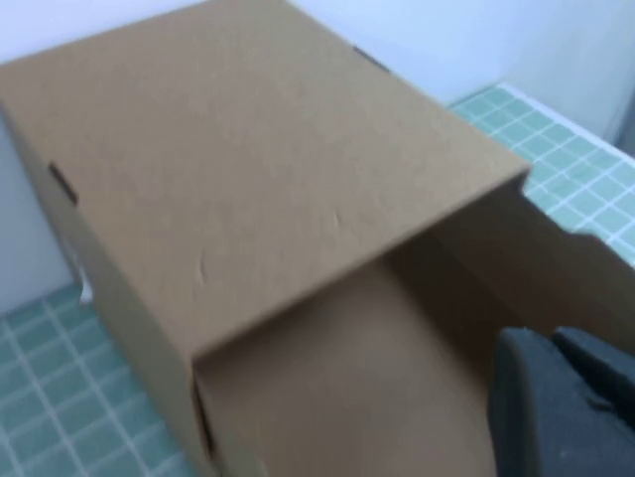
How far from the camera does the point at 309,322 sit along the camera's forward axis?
1.931 feet

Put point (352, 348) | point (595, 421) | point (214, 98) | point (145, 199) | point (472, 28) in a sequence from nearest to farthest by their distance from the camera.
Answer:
point (595, 421), point (145, 199), point (214, 98), point (352, 348), point (472, 28)

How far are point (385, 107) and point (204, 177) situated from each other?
156mm

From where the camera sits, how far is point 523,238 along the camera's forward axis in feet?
1.60

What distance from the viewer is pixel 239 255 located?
379 millimetres

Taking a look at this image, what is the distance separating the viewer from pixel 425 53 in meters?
0.80

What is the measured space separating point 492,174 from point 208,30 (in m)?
0.29

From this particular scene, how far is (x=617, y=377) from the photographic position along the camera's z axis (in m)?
0.10

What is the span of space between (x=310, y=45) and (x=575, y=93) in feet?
2.45

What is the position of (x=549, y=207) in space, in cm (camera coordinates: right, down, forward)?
(30.2, -4.9, 79.9)

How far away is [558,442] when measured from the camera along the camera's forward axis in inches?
3.04

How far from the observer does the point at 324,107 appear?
482 mm

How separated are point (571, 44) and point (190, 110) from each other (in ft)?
2.48

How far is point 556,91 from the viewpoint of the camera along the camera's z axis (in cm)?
106.5

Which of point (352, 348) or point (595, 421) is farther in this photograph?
point (352, 348)

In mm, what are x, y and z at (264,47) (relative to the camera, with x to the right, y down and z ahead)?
(-49, -175, 536)

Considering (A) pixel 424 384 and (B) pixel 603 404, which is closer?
(B) pixel 603 404

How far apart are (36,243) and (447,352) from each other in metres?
0.42

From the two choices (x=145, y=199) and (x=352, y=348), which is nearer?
(x=145, y=199)

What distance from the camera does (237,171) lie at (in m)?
0.43

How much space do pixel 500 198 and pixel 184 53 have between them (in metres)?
0.29

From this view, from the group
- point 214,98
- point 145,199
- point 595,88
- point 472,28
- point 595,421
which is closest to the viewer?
point 595,421

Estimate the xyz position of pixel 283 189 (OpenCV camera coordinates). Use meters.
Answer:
(-0.025, -0.039, 0.420)
